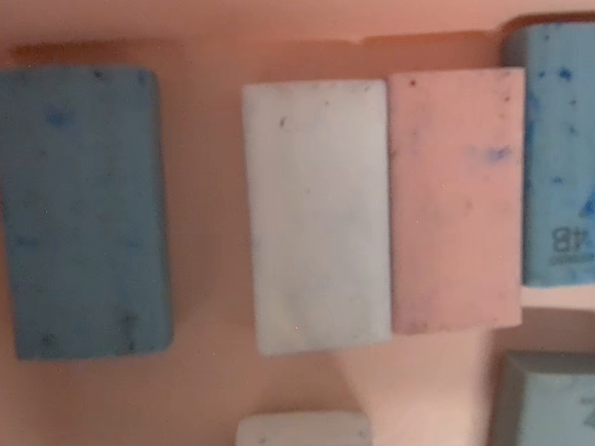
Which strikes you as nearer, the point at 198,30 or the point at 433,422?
the point at 198,30

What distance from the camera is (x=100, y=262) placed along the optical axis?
77 millimetres

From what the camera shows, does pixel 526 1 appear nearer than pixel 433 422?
Yes

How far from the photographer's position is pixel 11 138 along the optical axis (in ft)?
0.240

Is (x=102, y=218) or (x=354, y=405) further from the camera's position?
(x=354, y=405)

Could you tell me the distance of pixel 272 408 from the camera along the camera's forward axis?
0.095 meters

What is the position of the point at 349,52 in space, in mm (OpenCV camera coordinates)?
(9, -29, 84)

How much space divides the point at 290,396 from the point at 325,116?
0.053 meters

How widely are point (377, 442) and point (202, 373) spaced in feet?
0.130

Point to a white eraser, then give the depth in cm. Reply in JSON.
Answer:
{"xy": [298, 438], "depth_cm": 8.6}

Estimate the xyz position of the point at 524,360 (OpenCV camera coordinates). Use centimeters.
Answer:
(4.7, 2.6, 9.6)

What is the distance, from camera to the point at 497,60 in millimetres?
88

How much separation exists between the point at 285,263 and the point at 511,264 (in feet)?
0.139

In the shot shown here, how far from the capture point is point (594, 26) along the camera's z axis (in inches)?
3.20

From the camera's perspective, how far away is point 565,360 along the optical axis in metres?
0.097

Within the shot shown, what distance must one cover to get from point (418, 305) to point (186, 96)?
55 mm

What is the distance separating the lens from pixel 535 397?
3.56 inches

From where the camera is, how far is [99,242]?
77 millimetres
